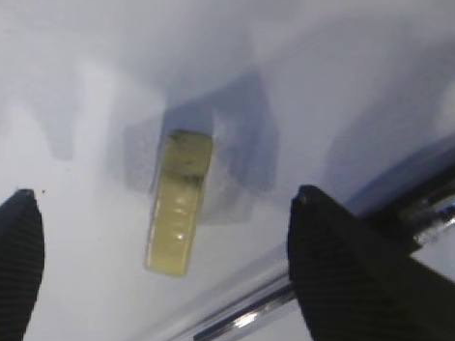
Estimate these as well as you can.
**Question:** Give me the longest visible dimension of the pale yellow eraser. Report lengths in cm.
**Answer:** approximately 3.9 cm

**Question:** How wide is the pale yellow eraser, so I know how far to open the claw in cm?
**Answer:** approximately 1.1 cm

